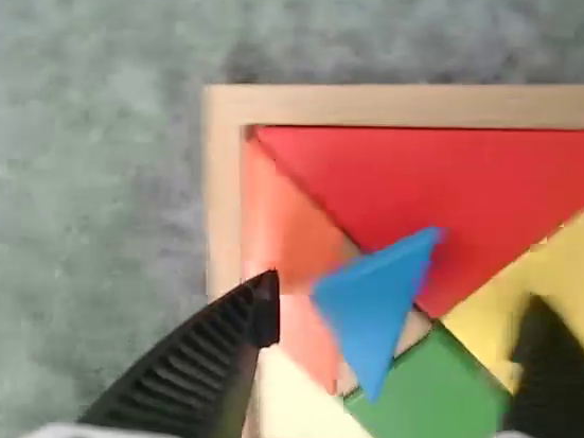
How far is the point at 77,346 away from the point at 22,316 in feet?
0.072

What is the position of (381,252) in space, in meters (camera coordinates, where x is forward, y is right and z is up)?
(0.120, 0.022, -0.009)

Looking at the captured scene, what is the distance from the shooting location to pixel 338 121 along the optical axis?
11.7 centimetres

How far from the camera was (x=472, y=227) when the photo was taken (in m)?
0.117

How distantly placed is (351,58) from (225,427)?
89 millimetres

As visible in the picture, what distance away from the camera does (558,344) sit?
0.099 m

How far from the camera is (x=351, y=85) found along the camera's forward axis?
11.5 centimetres

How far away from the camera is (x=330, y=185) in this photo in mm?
122

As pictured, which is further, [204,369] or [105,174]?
[105,174]

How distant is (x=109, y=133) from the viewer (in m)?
0.142

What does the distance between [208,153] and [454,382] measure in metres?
0.091

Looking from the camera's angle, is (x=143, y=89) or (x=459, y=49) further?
(x=143, y=89)

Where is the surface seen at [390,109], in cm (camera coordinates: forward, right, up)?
(11.4, 2.4, 2.6)

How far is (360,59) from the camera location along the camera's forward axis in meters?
0.121

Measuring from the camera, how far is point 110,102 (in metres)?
0.140

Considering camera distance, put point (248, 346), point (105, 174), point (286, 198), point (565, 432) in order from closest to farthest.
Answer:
point (565, 432) → point (248, 346) → point (286, 198) → point (105, 174)

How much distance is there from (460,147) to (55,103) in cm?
11.5

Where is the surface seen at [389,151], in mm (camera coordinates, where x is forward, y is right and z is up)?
(116, 24, 17)

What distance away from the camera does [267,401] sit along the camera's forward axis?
0.152 m

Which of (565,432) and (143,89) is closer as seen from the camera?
(565,432)

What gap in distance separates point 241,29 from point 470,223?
77 mm

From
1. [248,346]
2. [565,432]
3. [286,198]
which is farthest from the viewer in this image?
[286,198]

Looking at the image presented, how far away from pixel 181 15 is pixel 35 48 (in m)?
0.047
